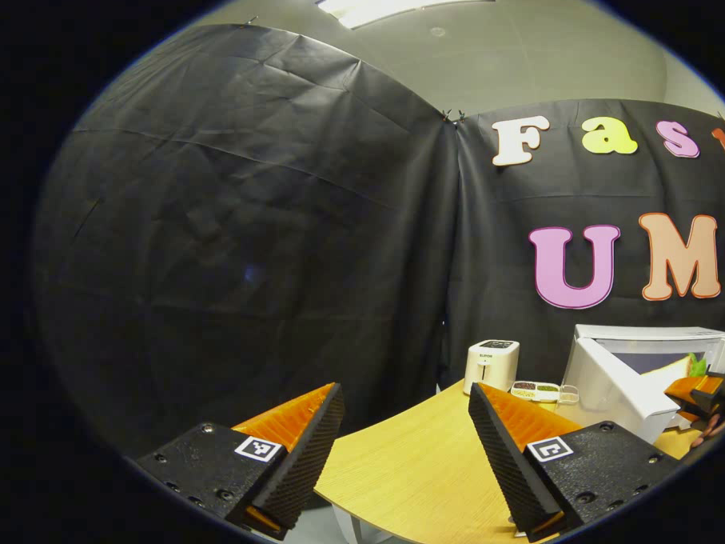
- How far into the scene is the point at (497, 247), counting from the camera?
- 0.792 m.
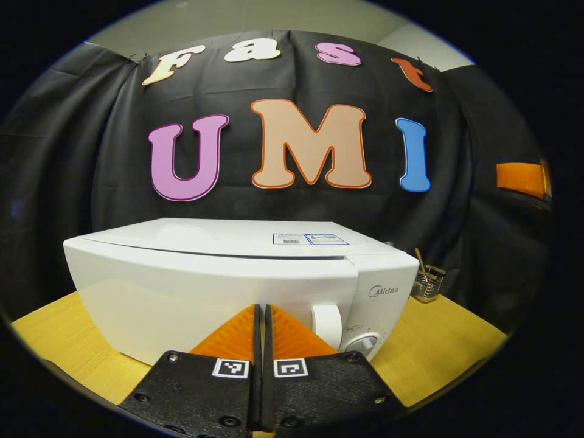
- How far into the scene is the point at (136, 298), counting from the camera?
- 0.120 m.
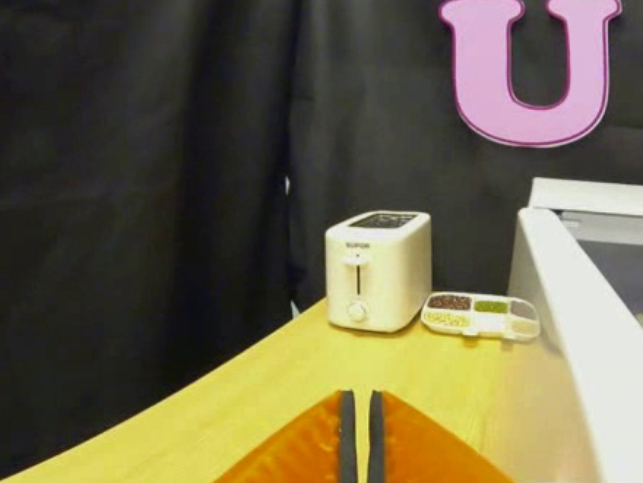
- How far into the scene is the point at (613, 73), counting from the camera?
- 0.572 m.
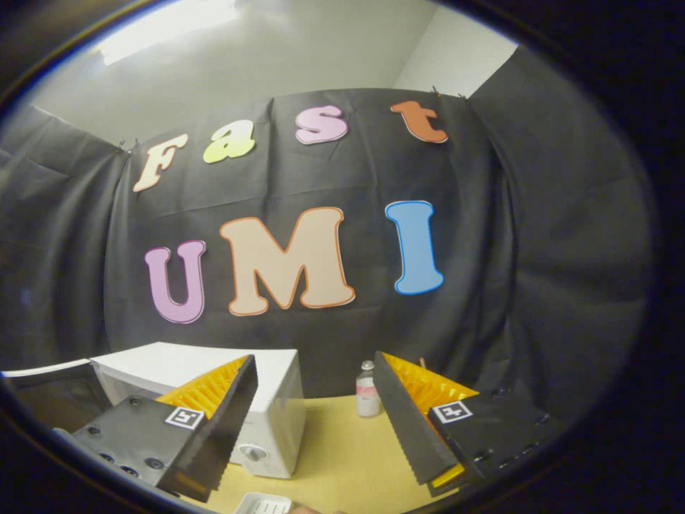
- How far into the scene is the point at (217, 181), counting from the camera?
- 0.660 m.
